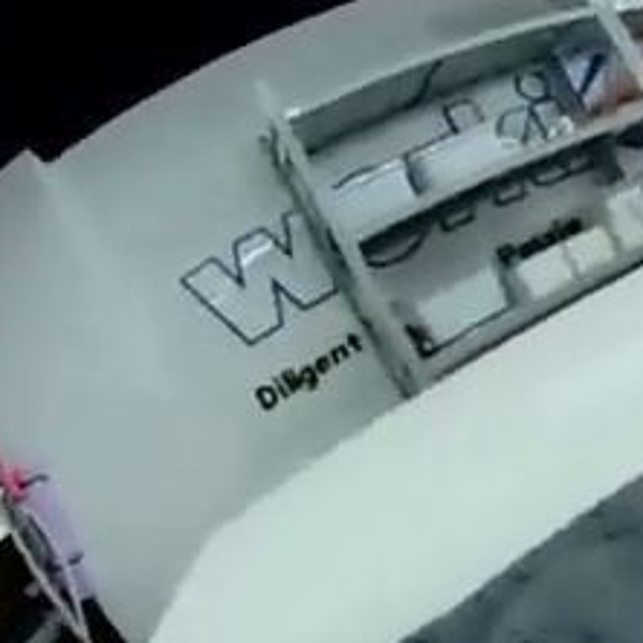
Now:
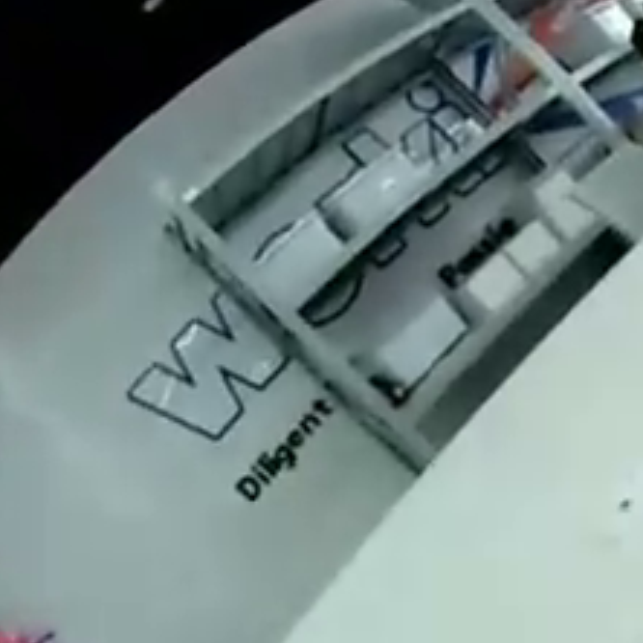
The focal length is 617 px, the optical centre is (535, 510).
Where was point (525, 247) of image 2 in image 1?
[582, 248]
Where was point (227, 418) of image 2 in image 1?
[266, 327]
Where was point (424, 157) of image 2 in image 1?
[515, 140]
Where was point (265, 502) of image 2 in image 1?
[277, 414]
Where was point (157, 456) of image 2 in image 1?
[191, 343]
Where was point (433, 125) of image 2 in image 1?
[532, 114]
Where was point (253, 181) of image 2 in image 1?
[351, 118]
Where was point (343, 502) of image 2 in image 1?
[348, 434]
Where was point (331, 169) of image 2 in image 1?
[426, 128]
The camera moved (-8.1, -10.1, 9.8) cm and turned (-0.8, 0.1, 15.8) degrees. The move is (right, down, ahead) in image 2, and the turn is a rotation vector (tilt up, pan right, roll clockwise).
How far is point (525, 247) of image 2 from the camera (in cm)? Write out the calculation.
Same point in image 1: (582, 248)
Lens distortion: too large to triangulate
Estimated depth ~ 241.9 cm
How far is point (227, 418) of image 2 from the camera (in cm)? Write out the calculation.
Same point in image 1: (266, 327)
Lens distortion: too large to triangulate
Estimated depth ~ 232.0 cm
